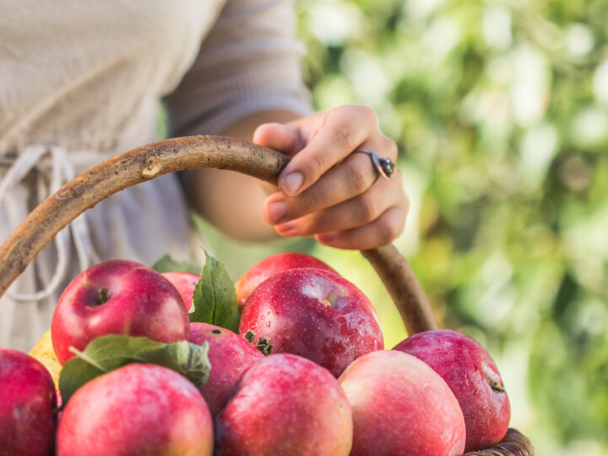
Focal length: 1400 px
Measured along its longest side, the green leaf at x=133, y=353 is about 7 centimetres.
Physically, the apple with water droplets at x=313, y=317 is about 8 centimetres in length.
In terms of distance to the camera, between the apple with water droplets at x=313, y=317 and the curved basket handle the larger belongs to the apple with water droplets.
